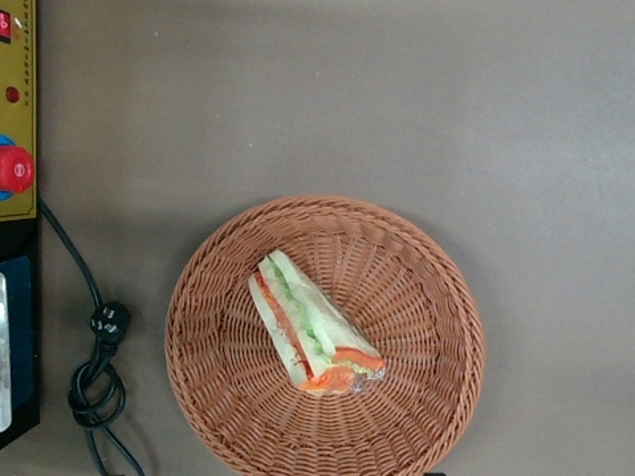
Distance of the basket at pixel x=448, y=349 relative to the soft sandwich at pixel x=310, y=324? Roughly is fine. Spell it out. one hundred thirty-six millimetres
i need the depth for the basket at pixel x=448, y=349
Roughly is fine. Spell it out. four hundred sixty-seven millimetres
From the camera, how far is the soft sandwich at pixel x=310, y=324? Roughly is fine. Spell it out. four hundred thirty-two millimetres
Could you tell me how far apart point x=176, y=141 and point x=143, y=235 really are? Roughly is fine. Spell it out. one hundred two millimetres
